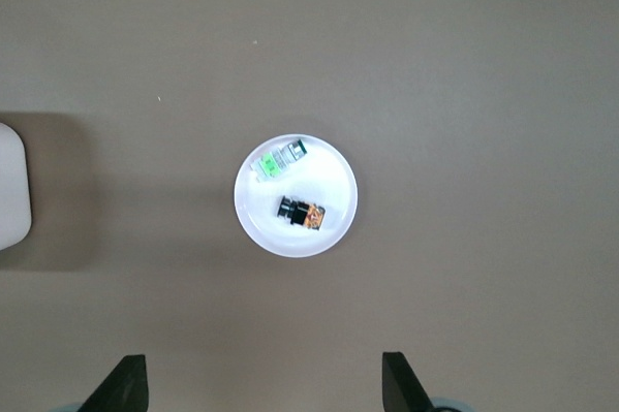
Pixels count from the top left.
Query: How far are the fingers' ends from the orange switch? Roughly is fine. Don't use digits.
Result: forty-three centimetres
